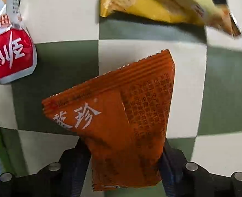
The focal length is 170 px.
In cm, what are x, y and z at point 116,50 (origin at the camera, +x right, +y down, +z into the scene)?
(-0.3, -3.3, 11.2)

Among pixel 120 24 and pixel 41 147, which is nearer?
pixel 120 24

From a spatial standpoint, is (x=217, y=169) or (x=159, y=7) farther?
(x=217, y=169)

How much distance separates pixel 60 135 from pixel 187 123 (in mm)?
103

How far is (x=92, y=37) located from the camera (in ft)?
0.36

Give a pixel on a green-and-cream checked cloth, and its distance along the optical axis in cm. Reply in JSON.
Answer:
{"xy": [148, 44], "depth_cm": 11.1}

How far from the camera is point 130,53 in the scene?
0.368ft

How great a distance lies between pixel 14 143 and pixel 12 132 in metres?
0.01

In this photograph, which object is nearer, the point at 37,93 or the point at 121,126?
the point at 121,126

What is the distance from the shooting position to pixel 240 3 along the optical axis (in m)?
0.10

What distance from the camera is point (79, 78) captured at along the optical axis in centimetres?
11.8

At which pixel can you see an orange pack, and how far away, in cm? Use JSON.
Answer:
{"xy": [117, 118], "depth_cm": 8.2}

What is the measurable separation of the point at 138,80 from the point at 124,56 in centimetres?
4.2

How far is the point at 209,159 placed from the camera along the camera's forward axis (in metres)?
0.14

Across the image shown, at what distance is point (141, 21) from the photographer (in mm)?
108

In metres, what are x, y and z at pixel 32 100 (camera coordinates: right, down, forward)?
(-0.071, 0.003, 0.124)

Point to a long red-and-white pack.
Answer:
[10,13]

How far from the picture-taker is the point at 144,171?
0.10 meters

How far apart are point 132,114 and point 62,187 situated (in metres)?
0.05

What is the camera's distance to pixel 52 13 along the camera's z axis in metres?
0.10
